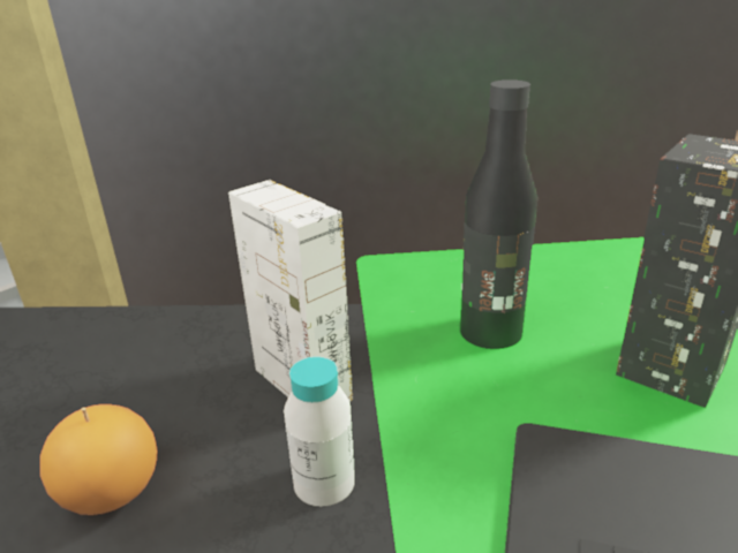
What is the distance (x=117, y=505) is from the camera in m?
0.394

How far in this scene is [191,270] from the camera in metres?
1.006

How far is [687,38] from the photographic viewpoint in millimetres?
806

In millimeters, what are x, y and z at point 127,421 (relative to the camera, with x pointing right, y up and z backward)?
(-160, -96, -403)

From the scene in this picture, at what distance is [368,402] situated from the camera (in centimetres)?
50.1

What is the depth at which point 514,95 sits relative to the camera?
18.15 inches

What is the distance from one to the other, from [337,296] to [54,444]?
0.208 metres

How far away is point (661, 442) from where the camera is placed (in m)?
0.450

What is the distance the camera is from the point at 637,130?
868mm

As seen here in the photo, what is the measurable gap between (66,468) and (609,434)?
378mm

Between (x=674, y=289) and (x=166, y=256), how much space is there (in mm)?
777

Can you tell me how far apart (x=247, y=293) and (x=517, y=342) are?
0.250 meters

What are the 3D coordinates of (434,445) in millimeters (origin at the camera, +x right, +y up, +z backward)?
(49, -126, -456)

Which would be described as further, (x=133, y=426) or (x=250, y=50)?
(x=250, y=50)

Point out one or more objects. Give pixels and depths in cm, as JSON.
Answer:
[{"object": "bottle", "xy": [499, 226], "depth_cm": 49.8}, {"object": "box", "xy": [686, 274], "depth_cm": 44.7}]

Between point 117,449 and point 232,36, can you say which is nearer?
point 117,449

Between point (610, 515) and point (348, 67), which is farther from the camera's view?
point (348, 67)

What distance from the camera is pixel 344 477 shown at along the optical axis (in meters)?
0.407
